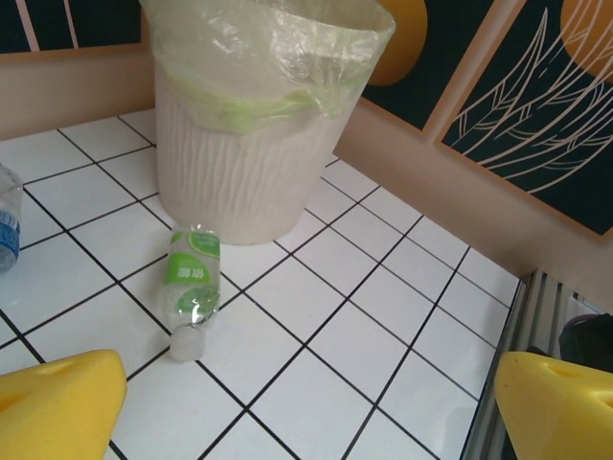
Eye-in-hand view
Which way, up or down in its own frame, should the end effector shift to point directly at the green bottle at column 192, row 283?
down
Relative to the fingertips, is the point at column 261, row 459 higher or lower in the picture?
lower
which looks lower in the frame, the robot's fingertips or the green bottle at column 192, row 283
the robot's fingertips
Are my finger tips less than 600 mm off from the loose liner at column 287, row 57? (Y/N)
Y
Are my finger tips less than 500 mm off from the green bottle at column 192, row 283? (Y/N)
Y
